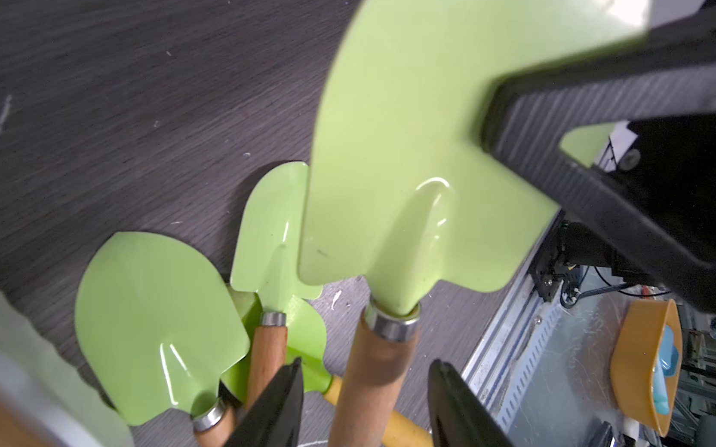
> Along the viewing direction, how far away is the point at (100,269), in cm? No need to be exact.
16
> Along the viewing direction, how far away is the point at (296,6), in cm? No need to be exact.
22
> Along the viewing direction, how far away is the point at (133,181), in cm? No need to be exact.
17
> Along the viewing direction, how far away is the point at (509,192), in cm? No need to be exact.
7
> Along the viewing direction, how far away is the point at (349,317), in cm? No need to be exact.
25
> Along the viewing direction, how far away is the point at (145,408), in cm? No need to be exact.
16
